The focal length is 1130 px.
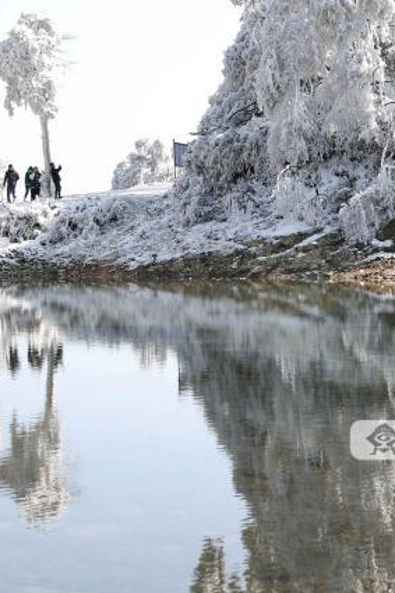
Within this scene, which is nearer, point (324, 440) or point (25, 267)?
point (324, 440)

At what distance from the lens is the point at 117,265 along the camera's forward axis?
38.2 m

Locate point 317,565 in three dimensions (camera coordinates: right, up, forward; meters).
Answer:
(0.65, -1.44, 6.28)

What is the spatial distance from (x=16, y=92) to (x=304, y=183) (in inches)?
1246

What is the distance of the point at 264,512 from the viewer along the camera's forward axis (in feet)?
24.4

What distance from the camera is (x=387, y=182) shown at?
30.4 meters

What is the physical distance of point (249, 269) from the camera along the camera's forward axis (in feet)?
106

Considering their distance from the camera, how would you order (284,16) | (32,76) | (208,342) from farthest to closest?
(32,76), (284,16), (208,342)

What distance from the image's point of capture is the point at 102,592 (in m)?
6.04

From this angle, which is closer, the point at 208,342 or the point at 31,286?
the point at 208,342

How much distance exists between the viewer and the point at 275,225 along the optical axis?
113 ft

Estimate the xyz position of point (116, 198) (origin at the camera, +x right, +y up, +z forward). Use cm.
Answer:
(-307, 369, 4273)

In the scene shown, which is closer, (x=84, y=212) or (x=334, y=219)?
(x=334, y=219)

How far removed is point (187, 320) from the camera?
2101 centimetres

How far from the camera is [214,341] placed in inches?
680

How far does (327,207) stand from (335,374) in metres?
20.9

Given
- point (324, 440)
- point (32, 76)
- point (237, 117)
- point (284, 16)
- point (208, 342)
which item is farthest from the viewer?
point (32, 76)

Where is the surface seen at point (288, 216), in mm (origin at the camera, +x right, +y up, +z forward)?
(2763, 2419, 34388)

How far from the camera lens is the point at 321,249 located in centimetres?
3166

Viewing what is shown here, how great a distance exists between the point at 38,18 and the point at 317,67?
3593 centimetres

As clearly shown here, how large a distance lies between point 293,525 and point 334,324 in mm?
11412

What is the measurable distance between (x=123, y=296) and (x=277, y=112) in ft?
25.9

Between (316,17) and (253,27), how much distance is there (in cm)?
625
